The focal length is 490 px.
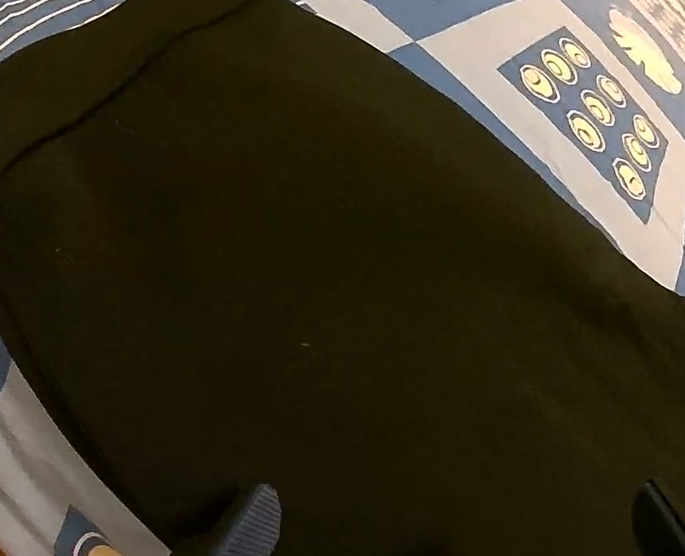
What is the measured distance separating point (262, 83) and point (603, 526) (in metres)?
0.197

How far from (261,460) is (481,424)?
0.068m

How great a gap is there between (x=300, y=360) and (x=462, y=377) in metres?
0.051

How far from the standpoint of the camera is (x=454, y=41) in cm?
27.9

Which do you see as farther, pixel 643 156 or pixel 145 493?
pixel 643 156

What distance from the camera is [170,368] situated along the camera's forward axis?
122 mm

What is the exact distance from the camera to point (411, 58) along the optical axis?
9.96 inches

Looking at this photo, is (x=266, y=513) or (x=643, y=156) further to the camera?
(x=643, y=156)

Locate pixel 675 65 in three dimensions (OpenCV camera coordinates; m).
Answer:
(0.410, -0.303, 0.492)

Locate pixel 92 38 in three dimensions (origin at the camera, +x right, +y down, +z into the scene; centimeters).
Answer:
(-9.9, -9.1, 15.1)

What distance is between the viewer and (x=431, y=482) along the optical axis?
130 millimetres

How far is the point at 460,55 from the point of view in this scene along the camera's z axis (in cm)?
27.4

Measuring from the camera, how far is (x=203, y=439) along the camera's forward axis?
0.387ft

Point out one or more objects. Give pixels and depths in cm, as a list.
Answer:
- blue patterned sheet (622, 20): 46.1 cm

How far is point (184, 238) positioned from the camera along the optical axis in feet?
0.453

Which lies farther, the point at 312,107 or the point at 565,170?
the point at 565,170

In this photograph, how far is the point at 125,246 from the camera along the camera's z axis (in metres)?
0.131

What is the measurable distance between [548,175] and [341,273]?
172mm
